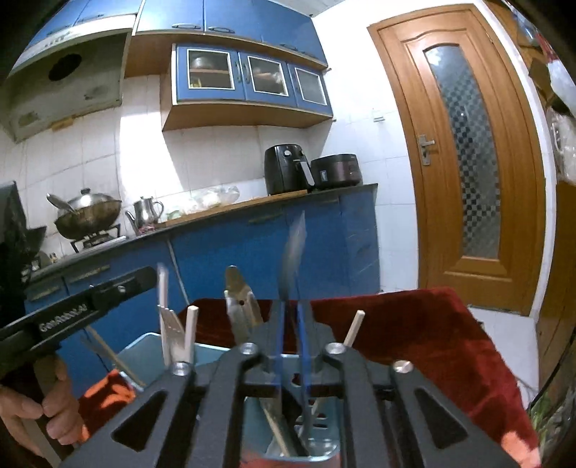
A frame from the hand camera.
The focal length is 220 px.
> For the log: distance between pixel (x=147, y=375) and pixel (x=202, y=343), in millimeters? Return JSON.
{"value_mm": 173}
> Are the camera and the metal utensil near (x=237, y=299) more than 210 millimetres apart? Return JSON.
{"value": false}
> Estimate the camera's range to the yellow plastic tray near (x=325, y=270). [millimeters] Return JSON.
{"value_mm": null}
